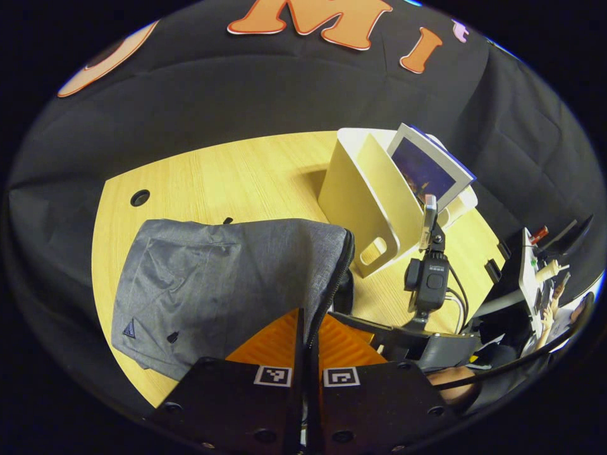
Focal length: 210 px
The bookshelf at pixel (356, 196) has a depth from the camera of 32 centimeters.
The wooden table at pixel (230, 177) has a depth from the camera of 45 centimeters.
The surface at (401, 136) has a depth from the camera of 31 centimeters.
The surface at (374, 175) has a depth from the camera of 37 centimeters.
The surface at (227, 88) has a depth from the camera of 35 centimeters.
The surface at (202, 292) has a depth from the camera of 27 centimeters.
